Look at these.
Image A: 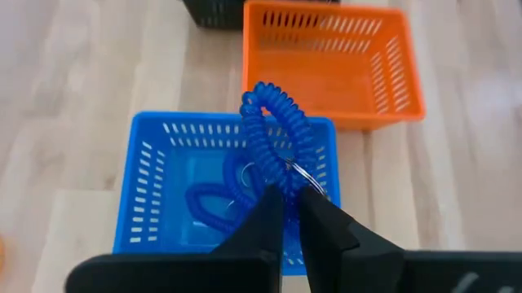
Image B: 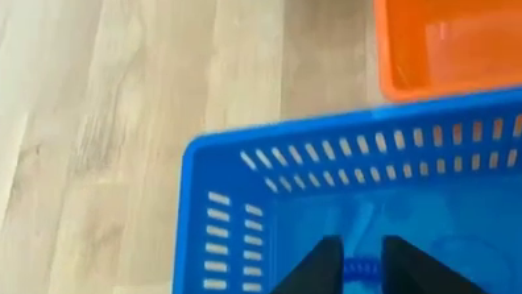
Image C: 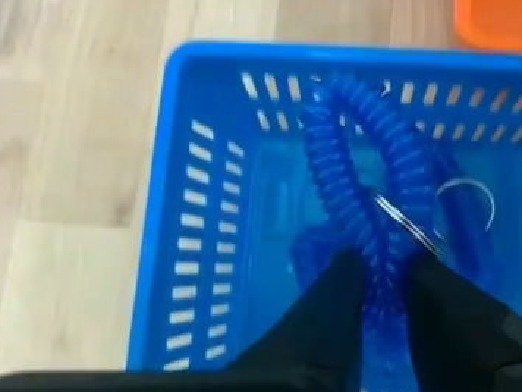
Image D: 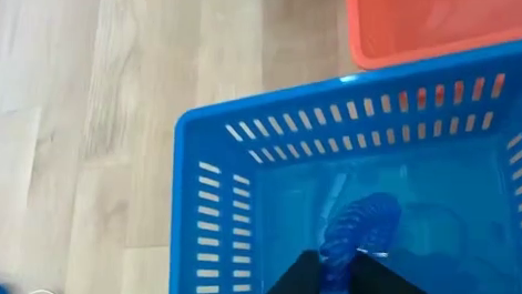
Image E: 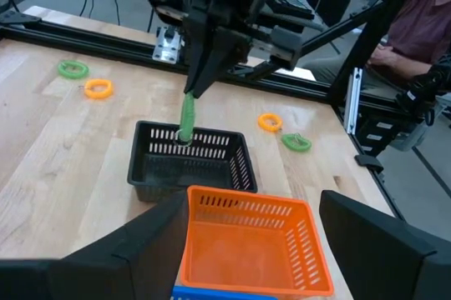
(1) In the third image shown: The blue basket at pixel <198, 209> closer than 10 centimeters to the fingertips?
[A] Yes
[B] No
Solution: A
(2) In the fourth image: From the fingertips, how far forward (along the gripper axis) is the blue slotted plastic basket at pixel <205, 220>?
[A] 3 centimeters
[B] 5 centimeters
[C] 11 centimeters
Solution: B
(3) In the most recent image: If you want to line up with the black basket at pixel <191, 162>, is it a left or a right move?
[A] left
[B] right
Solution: A
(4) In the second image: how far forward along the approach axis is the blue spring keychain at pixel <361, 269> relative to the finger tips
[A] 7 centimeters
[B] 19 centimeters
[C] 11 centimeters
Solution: A
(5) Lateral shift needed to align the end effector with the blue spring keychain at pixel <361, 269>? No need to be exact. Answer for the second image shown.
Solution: 1 centimeter to the right.
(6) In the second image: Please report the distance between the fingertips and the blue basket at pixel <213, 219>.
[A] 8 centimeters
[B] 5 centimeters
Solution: A
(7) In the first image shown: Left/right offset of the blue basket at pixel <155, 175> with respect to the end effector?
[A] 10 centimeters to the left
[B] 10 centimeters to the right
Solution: A
